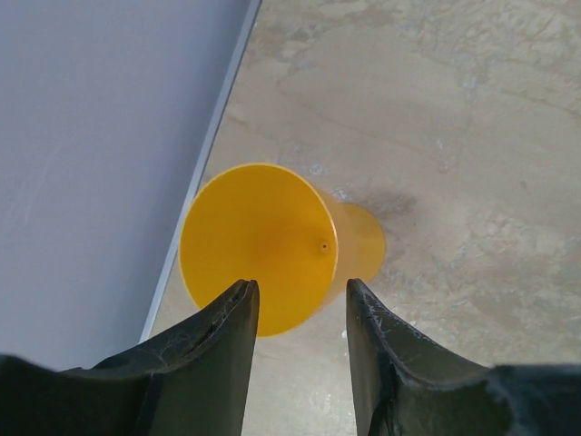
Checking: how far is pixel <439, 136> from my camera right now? 31.3 centimeters
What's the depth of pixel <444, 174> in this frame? 30.9 centimeters
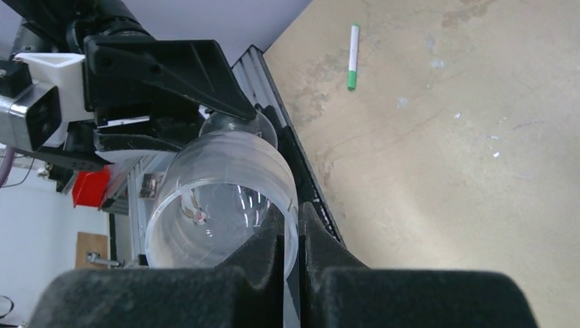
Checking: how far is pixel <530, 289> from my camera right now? 32.7 centimeters
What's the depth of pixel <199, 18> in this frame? 68.2 centimeters
